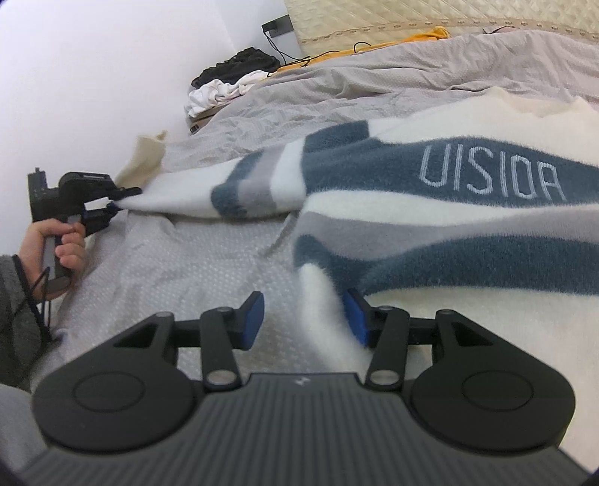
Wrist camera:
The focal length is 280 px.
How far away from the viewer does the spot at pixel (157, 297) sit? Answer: 22.2 centimetres
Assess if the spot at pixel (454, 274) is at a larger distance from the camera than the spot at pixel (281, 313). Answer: no
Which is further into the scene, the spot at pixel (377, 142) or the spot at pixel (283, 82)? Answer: the spot at pixel (283, 82)
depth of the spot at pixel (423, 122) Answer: 29.0 centimetres
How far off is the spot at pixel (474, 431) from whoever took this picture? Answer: 3.5 centimetres
